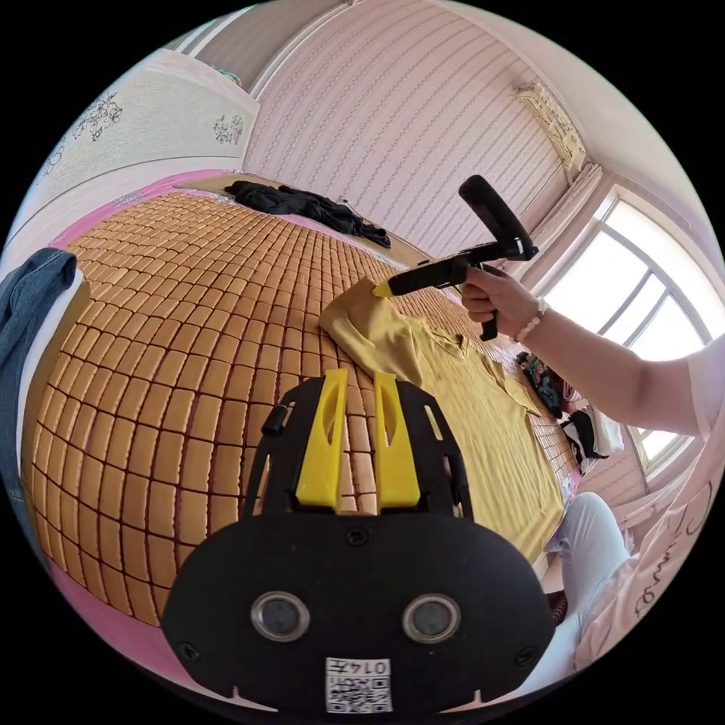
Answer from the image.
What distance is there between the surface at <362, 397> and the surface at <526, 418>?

61.0 cm

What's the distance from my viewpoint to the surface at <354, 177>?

136.8 cm

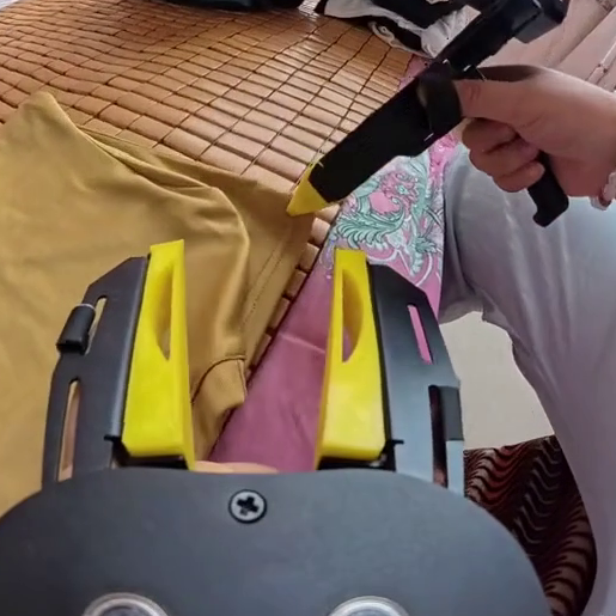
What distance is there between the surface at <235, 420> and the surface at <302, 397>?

4.4 cm

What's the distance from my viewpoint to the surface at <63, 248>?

20.4 cm

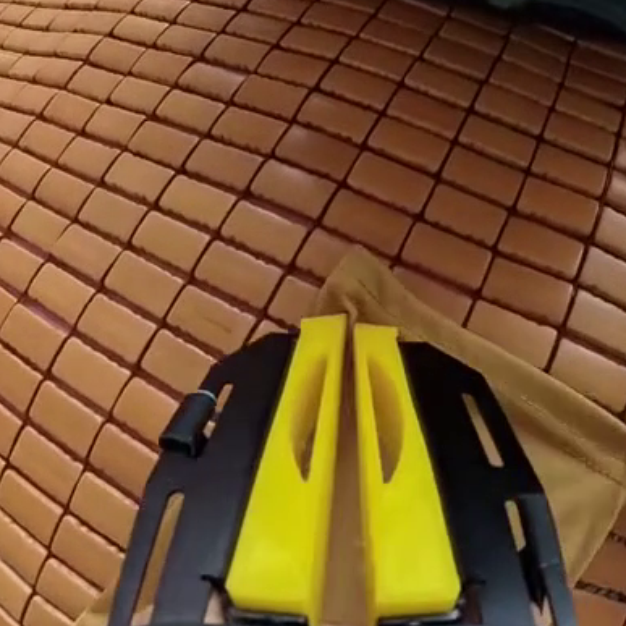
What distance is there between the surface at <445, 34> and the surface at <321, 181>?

14.2 cm

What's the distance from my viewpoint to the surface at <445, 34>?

25.9 cm

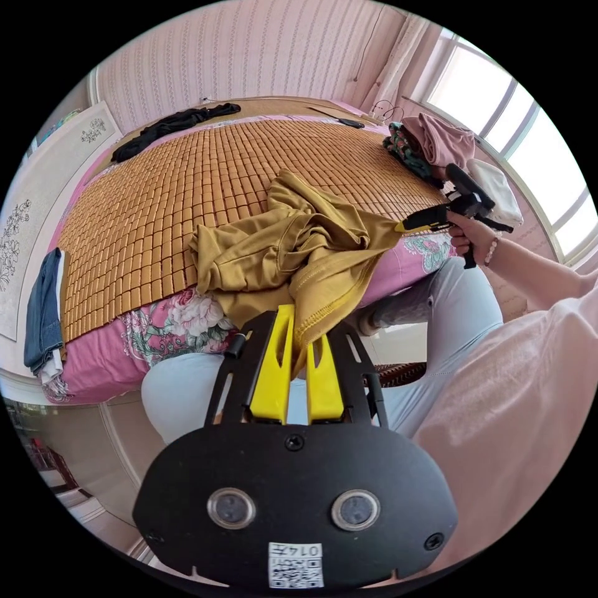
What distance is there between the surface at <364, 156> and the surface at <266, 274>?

75.3 cm

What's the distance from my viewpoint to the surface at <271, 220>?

33.8 cm

